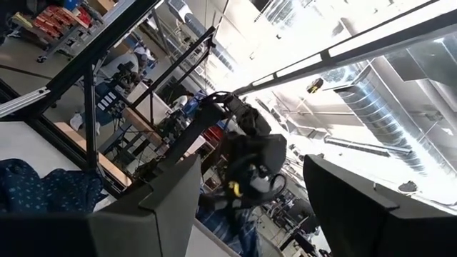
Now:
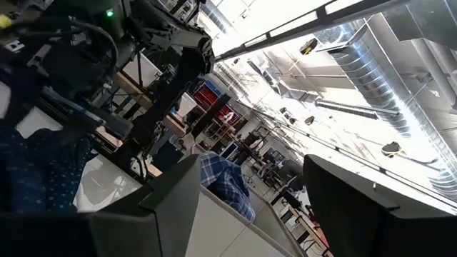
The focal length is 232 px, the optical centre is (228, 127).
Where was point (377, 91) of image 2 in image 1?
[387, 129]
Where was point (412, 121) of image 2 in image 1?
[427, 160]
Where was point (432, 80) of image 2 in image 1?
[442, 118]
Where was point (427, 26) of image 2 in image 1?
[430, 67]
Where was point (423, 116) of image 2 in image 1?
[438, 155]
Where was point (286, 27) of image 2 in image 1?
[292, 68]
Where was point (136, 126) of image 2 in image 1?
[147, 167]
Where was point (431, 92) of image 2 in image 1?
[443, 130]
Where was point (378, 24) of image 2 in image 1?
[382, 65]
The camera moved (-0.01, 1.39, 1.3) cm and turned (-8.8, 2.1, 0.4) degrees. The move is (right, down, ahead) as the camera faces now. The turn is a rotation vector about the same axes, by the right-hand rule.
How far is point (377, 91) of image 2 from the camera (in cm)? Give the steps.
In image 1: (387, 129)
Lens distortion: small
With the camera's turn undone = (387, 129) rotated by (8.8, -2.1, -0.4) degrees = (376, 92)
Shift in x = 376 − 377 = -1 px, too small to triangulate
Depth ≈ 255.7 cm
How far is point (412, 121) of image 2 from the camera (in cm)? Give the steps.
In image 1: (427, 160)
Lens distortion: small
With the camera's turn undone = (427, 160) rotated by (8.8, -2.1, -0.4) degrees = (411, 122)
Shift in x = 411 − 412 = -1 px, too small to triangulate
Depth ≈ 260.4 cm
